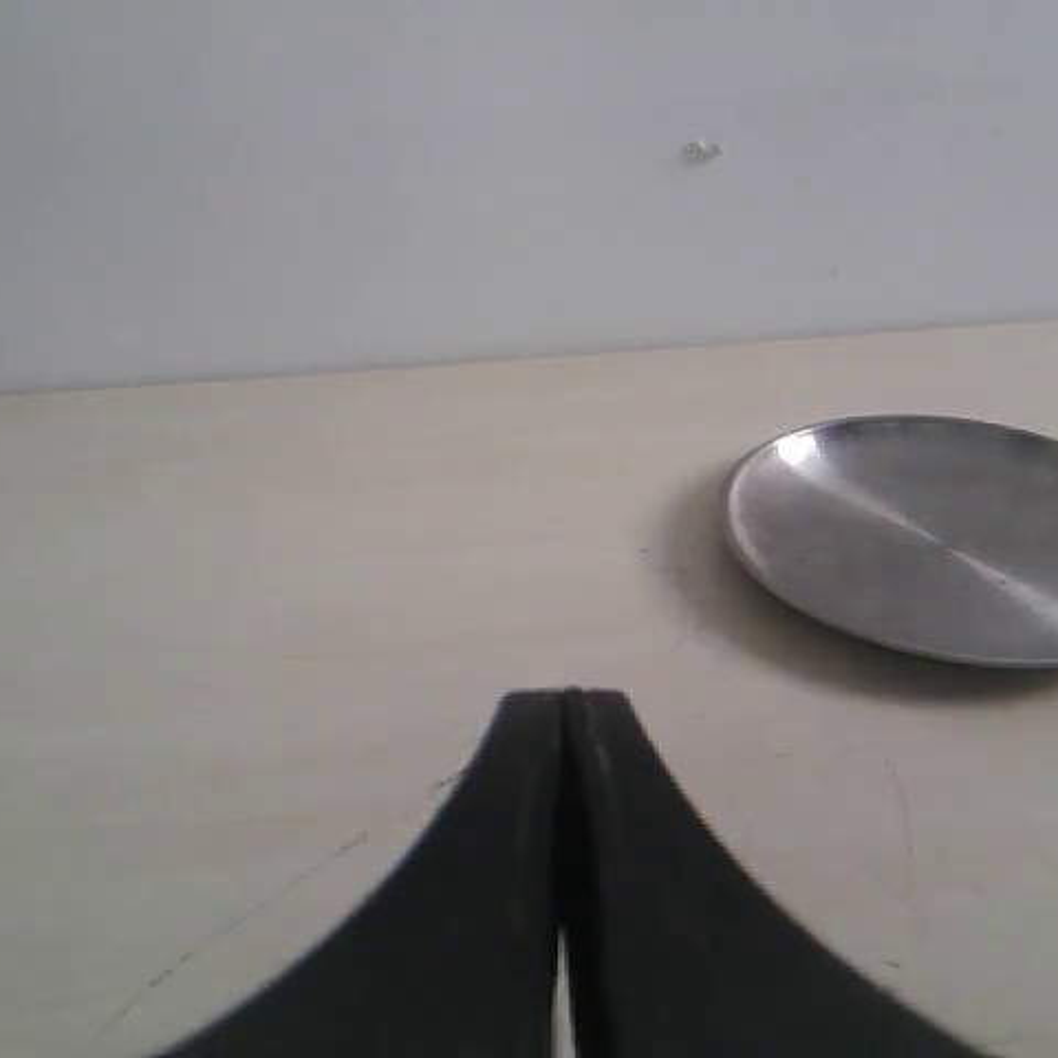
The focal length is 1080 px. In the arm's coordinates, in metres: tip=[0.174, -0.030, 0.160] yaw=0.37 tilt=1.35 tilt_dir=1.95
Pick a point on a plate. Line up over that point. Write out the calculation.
Plate: at (968, 541)
Where the gripper would land: below the picture
Offset right in the picture ≈ 0.179 m
Offset up in the picture ≈ 0.320 m
Picture right, in the arm's axes = (cos(yaw), sin(yaw)) = (cos(0.37), sin(0.37)) = (0.932, 0.362)
Picture up, in the arm's axes = (-sin(yaw), cos(yaw)) = (-0.362, 0.932)
Move = offset right × picture right + offset up × picture up = 0.179 × (0.932, 0.362) + 0.320 × (-0.362, 0.932) = (0.051, 0.363) m
Target = tip + move = (0.174, -0.030) + (0.051, 0.363) = (0.225, 0.333) m
Length of the move = √(0.051² + 0.363²) = 0.367 m
Lined up to begin with (within 0.02 m)? 0.367 ≥ 0.02, so no
